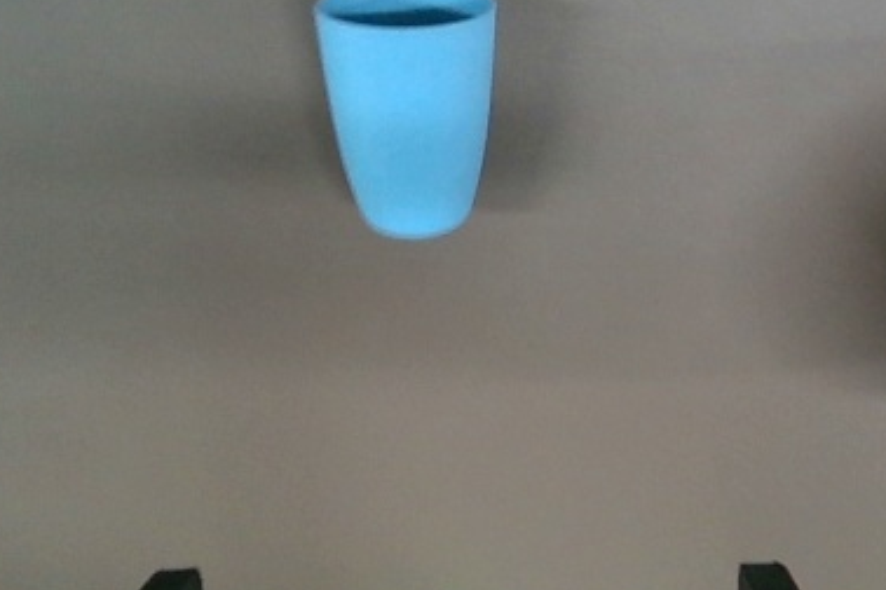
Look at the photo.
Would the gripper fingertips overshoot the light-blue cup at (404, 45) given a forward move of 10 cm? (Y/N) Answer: N
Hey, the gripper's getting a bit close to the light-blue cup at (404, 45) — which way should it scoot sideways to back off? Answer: Right
